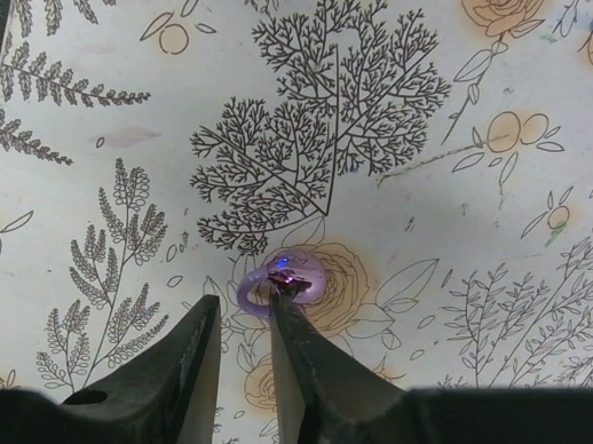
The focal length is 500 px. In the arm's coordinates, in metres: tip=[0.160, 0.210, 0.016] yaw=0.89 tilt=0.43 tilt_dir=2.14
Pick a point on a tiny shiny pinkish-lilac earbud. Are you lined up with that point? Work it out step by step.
Tiny shiny pinkish-lilac earbud: at (294, 274)
Going straight down, the gripper lands at: (238, 282)
Error right in the picture ≈ 0.018 m
Error up in the picture ≈ 0.002 m
Picture right, in the arm's axes = (cos(yaw), sin(yaw)) = (cos(0.89), sin(0.89)) = (0.629, 0.777)
Picture up, in the arm's axes = (-sin(yaw), cos(yaw)) = (-0.777, 0.629)
Move = error right · picture right + error up · picture up = 0.018 · (0.629, 0.777) + 0.002 · (-0.777, 0.629) = (0.010, 0.015) m
Goal = tip + move = (0.160, 0.210) + (0.010, 0.015) = (0.170, 0.225) m
Distance to move = √(0.010² + 0.015²) = 0.018 m
Lined up (within 0.02 m)? 0.018 < 0.02, so yes
